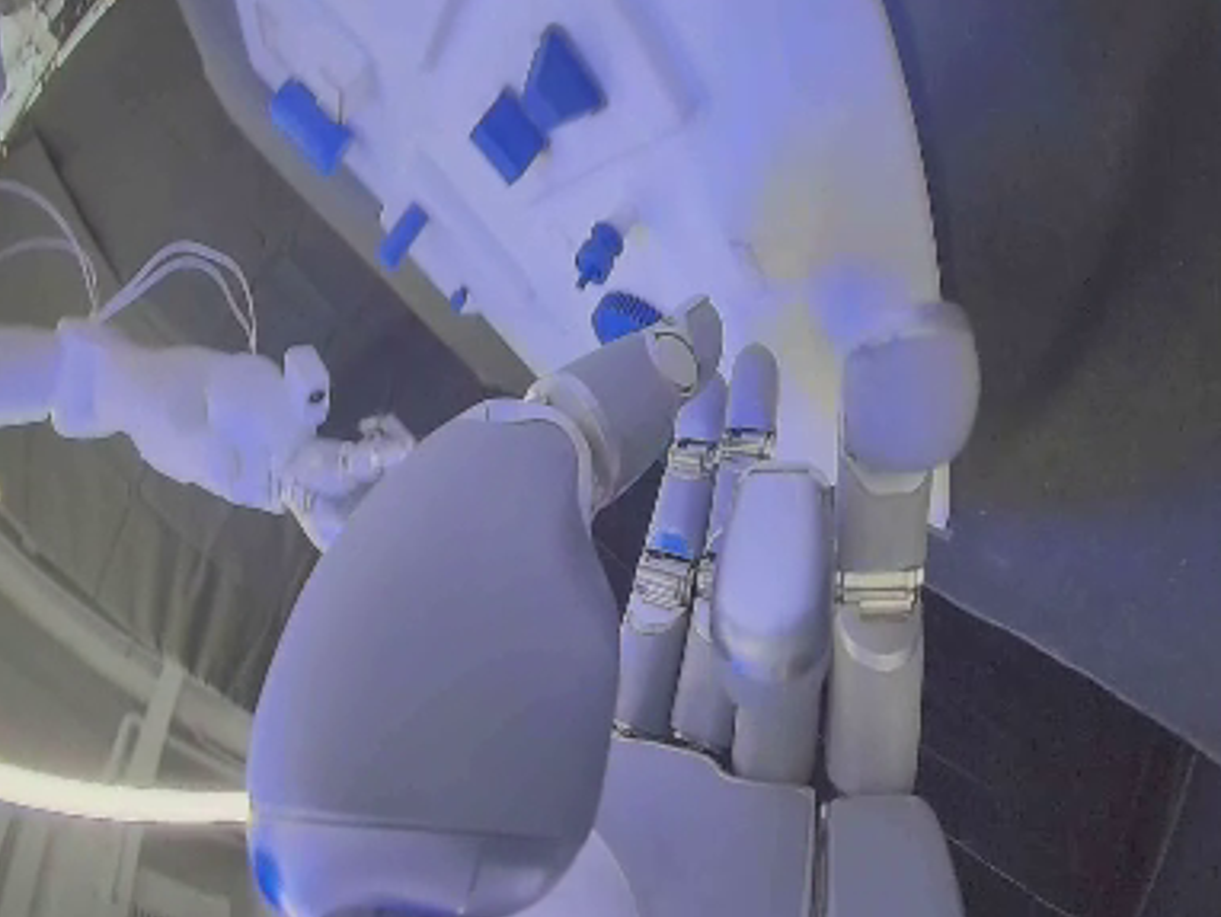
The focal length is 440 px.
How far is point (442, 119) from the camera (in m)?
0.171
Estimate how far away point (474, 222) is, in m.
0.234
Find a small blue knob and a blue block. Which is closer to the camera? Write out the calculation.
Small blue knob: at (298, 116), depth ≈ 22.3 cm
Blue block: at (506, 132), depth ≈ 12.8 cm
Comparison: 12.8 < 22.3
Closer to the camera: blue block
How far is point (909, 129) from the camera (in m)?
0.063
